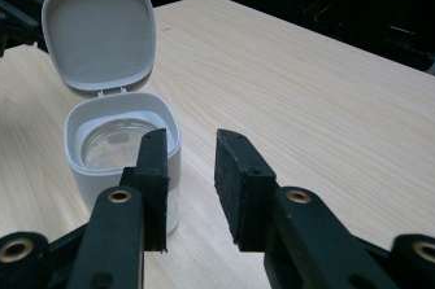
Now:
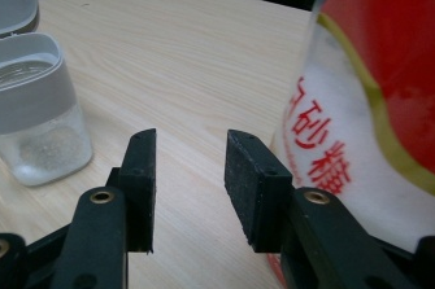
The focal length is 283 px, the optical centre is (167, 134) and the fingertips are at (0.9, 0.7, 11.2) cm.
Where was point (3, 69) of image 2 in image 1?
[107, 124]
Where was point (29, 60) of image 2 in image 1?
[134, 117]
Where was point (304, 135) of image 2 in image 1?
out of view
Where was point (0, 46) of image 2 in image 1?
[109, 101]
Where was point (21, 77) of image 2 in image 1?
[122, 132]
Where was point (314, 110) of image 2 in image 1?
out of view
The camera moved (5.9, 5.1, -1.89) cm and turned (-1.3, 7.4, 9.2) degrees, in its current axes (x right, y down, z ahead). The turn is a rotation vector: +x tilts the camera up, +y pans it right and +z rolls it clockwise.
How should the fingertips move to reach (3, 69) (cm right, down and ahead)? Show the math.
In image 1: (107, 124)
Lens distortion: small
Corrected for the turn = (107, 124) rotated by (1.3, -7.4, -9.2) degrees = (66, 130)
Parallax in x = 66 - 3 = 63 px
Pixels from centre = 66 - 167 = -101 px
Depth = (focal length * move right - pixels from centre * move ahead) / parallax = (283 * 5.9 - (-101) * (-1.89)) / 63 = (1669.7 - 190.89) / 63 = 1478.81 / 63 = 23.5 cm
Right of the camera = (x - centre x) * depth / focal length = (3 - 167) * 23.5 / 283 = -13.6 cm
Down from the camera = (y - centre y) * depth / focal length = (69 - 134) * 23.5 / 283 = -5.4 cm
From the fingertips = (right, down, depth) - fingertips = (-13.6, -5.4, 23.5) - (0.9, 0.7, 11.2) = (-14.5, -6.1, 12.3) cm
Between the fingers? no
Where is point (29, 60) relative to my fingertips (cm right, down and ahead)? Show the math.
In image 1: (134, 117)
Lens distortion: small
Corrected for the turn = (134, 117) rotated by (1.3, -7.4, -9.2) degrees = (93, 119)
Parallax in x = 93 - 29 = 64 px
Pixels from centre = 93 - 167 = -74 px
Depth = (focal length * move right - pixels from centre * move ahead) / parallax = (283 * 5.9 - (-74) * (-1.89)) / 64 = (1669.7 - 139.86) / 64 = 1529.84 / 64 = 23.9 cm
Right of the camera = (x - centre x) * depth / focal length = (29 - 167) * 23.9 / 283 = -11.7 cm
Down from the camera = (y - centre y) * depth / focal length = (60 - 134) * 23.9 / 283 = -6.2 cm
From the fingertips = (right, down, depth) - fingertips = (-11.7, -6.2, 23.9) - (0.9, 0.7, 11.2) = (-12.6, -6.9, 12.7) cm
Between the fingers? no
